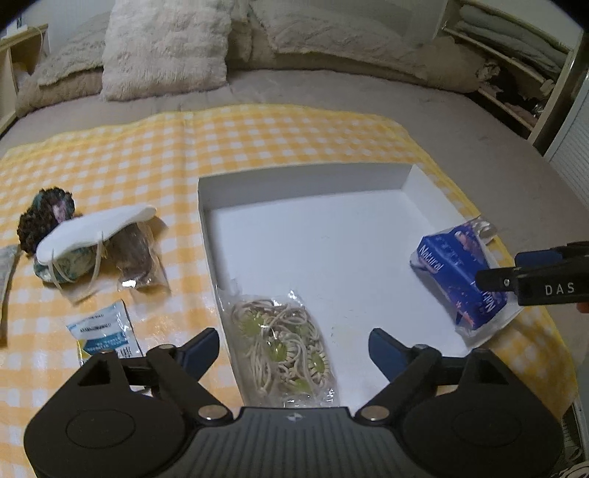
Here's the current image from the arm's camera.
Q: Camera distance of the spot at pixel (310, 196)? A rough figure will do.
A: Looks like 14in.
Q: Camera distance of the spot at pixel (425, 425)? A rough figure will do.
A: Looks like 2in.
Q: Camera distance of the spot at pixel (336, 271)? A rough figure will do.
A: Looks like 12in.
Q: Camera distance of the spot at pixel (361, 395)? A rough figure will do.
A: Looks like 9in.
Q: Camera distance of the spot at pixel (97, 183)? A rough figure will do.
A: Looks like 13in.
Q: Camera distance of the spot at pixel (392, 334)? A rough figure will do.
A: Looks like 10in.
